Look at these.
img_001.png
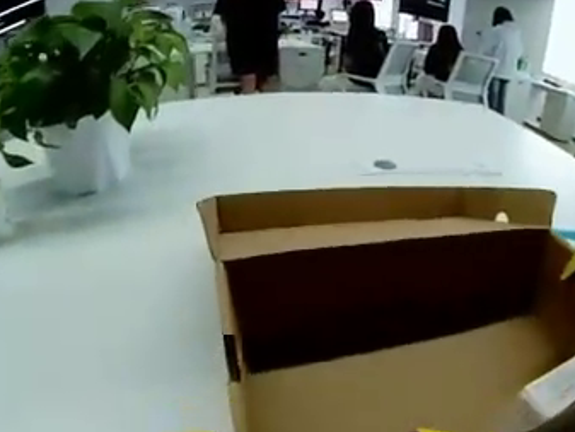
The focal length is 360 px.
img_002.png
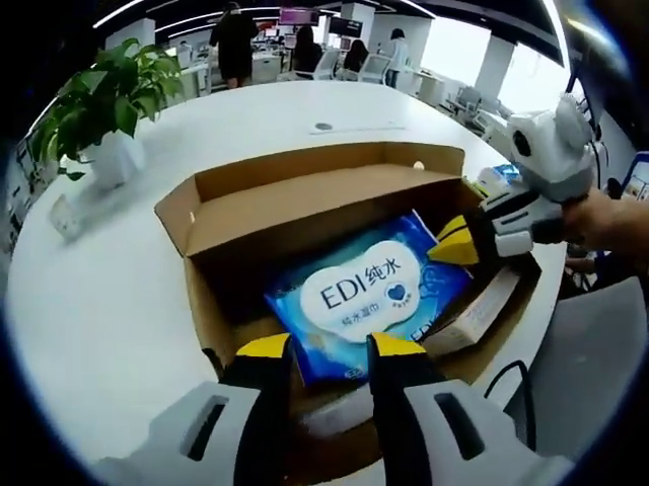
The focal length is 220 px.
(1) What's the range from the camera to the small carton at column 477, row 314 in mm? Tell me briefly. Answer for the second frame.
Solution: Approximately 141 mm.
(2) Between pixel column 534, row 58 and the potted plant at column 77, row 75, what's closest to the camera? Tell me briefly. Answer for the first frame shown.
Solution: The potted plant at column 77, row 75, I think.
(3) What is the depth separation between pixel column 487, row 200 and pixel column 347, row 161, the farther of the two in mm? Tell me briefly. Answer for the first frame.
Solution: About 229 mm further away.
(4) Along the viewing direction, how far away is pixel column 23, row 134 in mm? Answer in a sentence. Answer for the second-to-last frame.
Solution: It's roughly 420 mm from the lens.
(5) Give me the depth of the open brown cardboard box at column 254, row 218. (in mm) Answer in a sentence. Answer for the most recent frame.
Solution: The depth is 158 mm.
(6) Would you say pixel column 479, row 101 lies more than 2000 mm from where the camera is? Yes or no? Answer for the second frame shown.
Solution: yes
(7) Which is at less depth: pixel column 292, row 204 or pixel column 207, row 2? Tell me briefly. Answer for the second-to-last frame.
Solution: Pixel column 292, row 204.
